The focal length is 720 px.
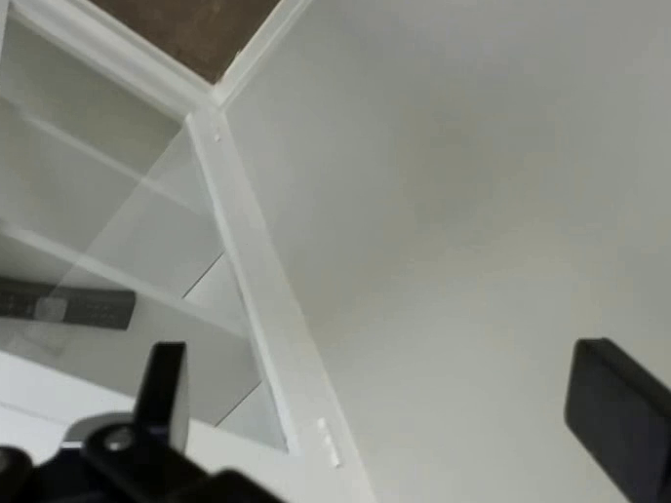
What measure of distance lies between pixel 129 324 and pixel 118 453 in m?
0.76

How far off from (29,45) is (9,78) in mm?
151

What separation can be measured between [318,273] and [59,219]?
0.37 meters

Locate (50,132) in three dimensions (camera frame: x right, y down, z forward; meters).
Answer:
(-0.407, -0.172, 0.987)

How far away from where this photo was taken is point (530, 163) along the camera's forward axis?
0.84m

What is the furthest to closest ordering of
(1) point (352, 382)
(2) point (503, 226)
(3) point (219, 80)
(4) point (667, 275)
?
(3) point (219, 80), (1) point (352, 382), (2) point (503, 226), (4) point (667, 275)

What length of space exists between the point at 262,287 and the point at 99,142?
1.139 ft

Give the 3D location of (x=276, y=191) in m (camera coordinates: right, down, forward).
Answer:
(-0.102, -0.102, 1.213)

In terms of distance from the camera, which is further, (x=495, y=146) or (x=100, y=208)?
(x=100, y=208)

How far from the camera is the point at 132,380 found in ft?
2.68

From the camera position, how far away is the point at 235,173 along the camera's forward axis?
1.29 metres

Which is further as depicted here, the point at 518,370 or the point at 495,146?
the point at 495,146

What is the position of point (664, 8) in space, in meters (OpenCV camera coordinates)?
(0.332, -0.248, 0.789)

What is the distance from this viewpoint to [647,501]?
0.14m

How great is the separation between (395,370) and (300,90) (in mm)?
609

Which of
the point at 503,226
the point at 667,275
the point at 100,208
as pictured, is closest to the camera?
the point at 667,275

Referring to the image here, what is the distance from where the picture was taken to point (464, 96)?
3.154ft

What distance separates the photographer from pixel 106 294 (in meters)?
0.80

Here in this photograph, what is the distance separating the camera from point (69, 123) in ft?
3.46

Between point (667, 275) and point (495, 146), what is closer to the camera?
point (667, 275)

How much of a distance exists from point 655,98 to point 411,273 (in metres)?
0.32

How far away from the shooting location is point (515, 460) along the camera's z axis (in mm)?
717

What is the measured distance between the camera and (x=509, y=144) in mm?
874
